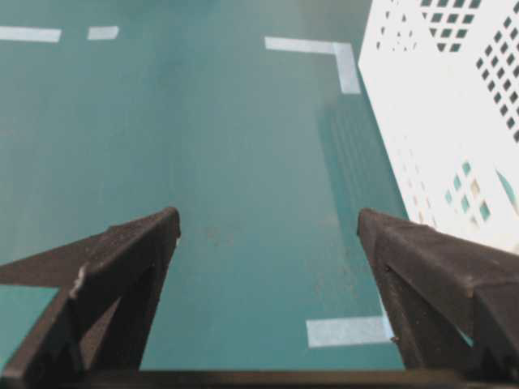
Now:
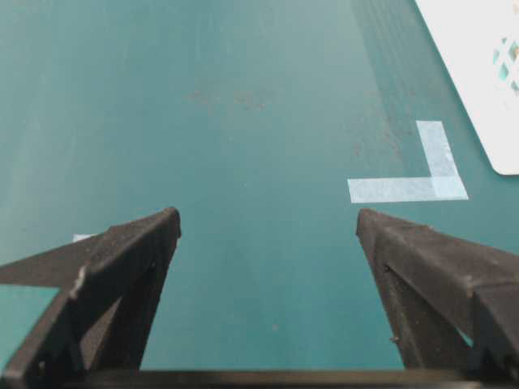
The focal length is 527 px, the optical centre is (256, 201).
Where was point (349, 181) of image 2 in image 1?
[308, 323]
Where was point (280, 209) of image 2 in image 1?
[243, 356]
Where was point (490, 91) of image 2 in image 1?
[440, 223]
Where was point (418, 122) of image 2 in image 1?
hidden
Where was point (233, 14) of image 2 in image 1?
[205, 137]
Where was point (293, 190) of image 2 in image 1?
[255, 335]
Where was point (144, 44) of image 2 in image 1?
[120, 174]
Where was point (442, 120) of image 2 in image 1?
hidden
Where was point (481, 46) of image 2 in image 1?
[435, 171]
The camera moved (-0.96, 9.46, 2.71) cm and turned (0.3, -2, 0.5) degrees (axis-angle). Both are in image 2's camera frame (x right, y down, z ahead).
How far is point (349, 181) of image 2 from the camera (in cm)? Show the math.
In image 1: (308, 323)
Lens distortion: small
Corrected for the turn = (308, 323) rotated by (-0.3, 2, -0.5) degrees = (328, 326)
Parallax in y = 326 - 181 = 145 px
Pixels from centre = 326 - 201 = 125 px
Depth = (focal length * move down - pixels from centre * move ahead) / parallax = (527 * 9.46 - 125 * 2.71) / 145 = (4985.42 - 338.75) / 145 = 4646.67 / 145 = 32.0 cm
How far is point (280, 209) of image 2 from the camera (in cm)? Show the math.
In image 1: (243, 356)
Lens distortion: small
Corrected for the turn = (243, 356) rotated by (-0.3, 2, -0.5) degrees = (263, 359)
Parallax in y = 359 - 209 = 150 px
Pixels from centre = 359 - 201 = 158 px
Depth = (focal length * move down - pixels from centre * move ahead) / parallax = (527 * 9.46 - 158 * 2.71) / 150 = (4985.42 - 428.18) / 150 = 4557.24 / 150 = 30.4 cm
